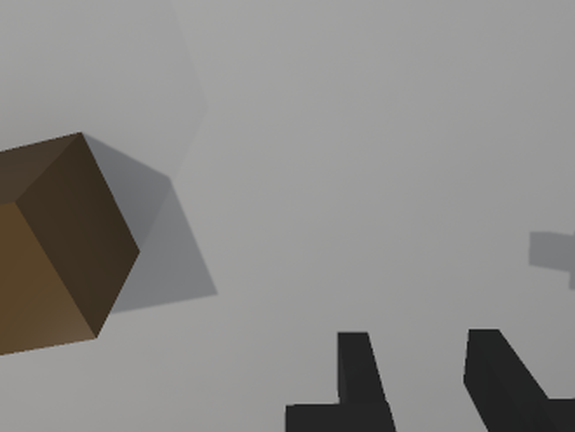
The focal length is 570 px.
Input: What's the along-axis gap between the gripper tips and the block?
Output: 6.1 centimeters
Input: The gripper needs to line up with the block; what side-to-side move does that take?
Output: Left: 11.6 centimeters
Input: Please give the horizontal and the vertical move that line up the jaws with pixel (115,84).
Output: Left: 9.0 centimeters, up: 5.1 centimeters
